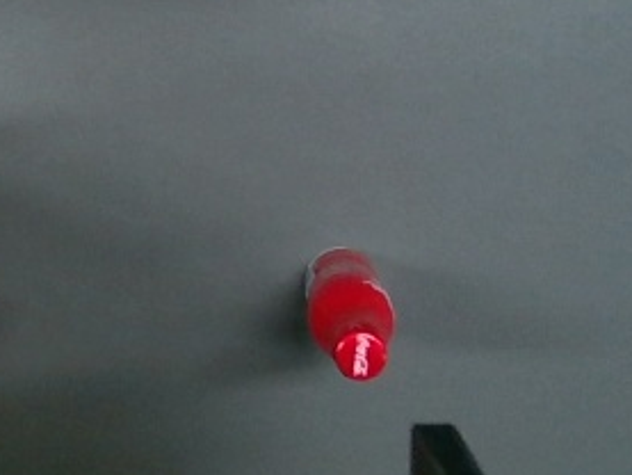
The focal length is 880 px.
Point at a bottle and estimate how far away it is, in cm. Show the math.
Pixel: (352, 311)
Edges: (309, 315), (393, 315)
Span in pixels = 393 - 309 = 84 px
Real span ~ 5.1 cm
Depth = focal length * real span / span in pixels = 880 * 5.1 / 84 = 53.4 cm
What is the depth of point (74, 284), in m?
0.661
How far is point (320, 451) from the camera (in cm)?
65.0
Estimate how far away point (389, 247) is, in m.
0.638
